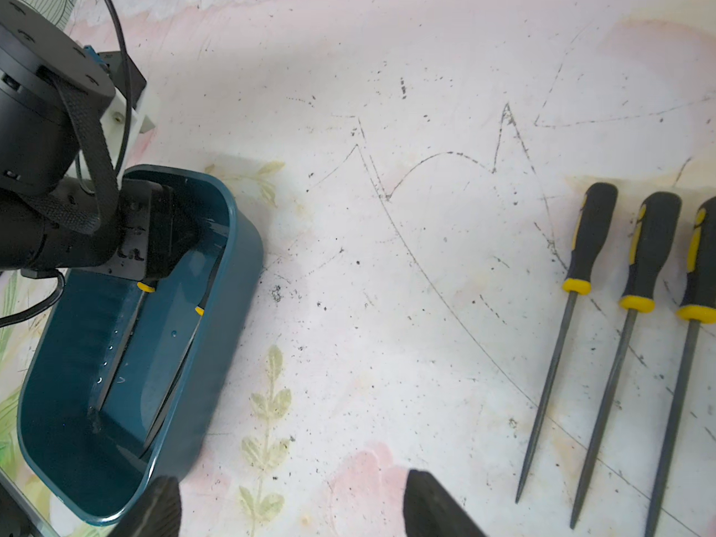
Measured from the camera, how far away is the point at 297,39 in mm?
372

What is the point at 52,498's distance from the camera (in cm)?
30.5

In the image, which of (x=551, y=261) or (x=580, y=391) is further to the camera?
(x=551, y=261)

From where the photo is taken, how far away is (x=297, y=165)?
0.331m

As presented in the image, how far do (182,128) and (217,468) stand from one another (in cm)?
32.6

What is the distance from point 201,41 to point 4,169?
34.7 centimetres

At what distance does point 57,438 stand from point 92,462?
3.8 centimetres

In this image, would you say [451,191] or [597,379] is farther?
[451,191]

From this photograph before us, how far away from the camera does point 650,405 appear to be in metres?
0.226

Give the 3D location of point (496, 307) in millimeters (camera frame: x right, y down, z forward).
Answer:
(85, 24, 259)

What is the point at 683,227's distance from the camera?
0.247 meters

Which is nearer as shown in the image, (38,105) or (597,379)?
(38,105)

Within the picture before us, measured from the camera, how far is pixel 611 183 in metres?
0.263

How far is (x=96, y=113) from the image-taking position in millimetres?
157

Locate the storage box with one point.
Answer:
(130, 475)

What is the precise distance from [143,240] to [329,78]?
0.218 meters

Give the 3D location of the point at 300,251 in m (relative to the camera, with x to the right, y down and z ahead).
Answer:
(-0.050, -0.013, 0.307)

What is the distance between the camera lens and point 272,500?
25.7cm
